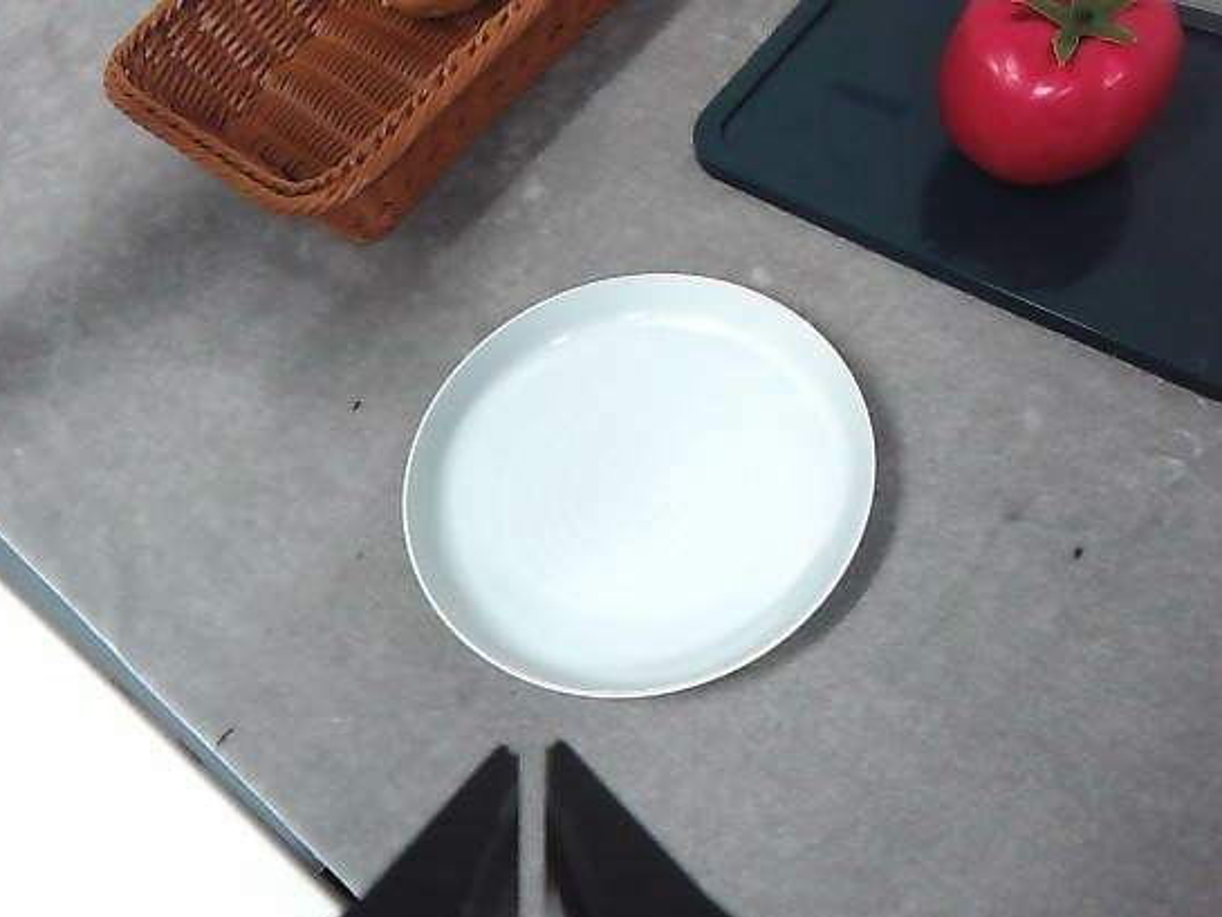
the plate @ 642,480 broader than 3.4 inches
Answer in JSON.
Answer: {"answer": true}
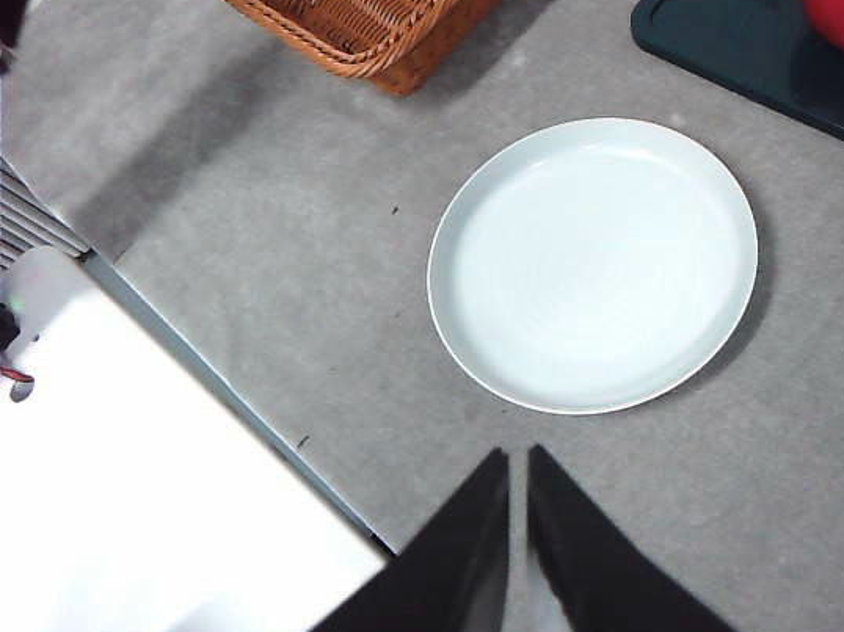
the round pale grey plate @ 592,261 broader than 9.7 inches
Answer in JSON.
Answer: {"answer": false}
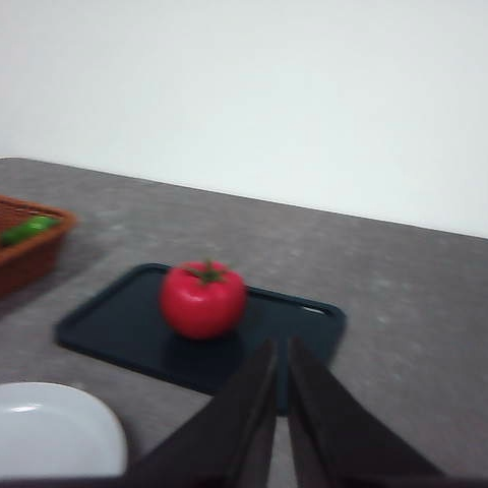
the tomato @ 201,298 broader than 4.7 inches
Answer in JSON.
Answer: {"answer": false}
